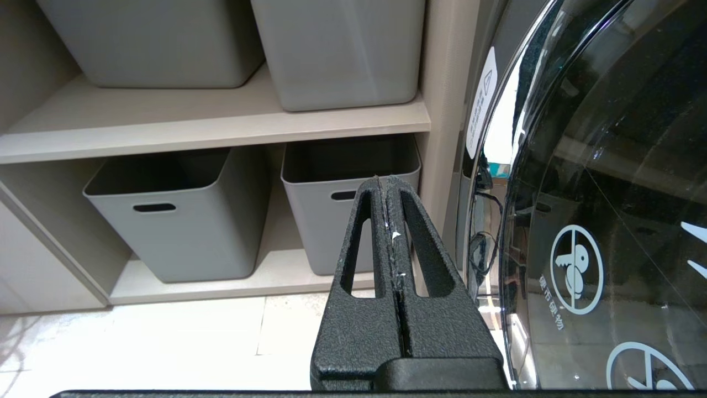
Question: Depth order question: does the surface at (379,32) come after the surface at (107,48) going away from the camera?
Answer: No.

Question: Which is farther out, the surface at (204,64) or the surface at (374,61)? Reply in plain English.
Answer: I think the surface at (204,64).

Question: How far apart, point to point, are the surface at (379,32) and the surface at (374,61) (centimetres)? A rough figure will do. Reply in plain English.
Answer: Just about 4 centimetres.

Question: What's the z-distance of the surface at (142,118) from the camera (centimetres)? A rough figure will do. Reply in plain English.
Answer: 61 centimetres, roughly.

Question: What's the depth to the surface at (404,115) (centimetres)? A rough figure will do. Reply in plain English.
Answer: About 56 centimetres.

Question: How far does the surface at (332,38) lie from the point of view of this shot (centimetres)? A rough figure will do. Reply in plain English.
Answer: It's 50 centimetres away.

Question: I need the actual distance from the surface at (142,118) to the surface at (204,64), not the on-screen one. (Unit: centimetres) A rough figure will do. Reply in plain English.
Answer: Best guess: 14 centimetres.

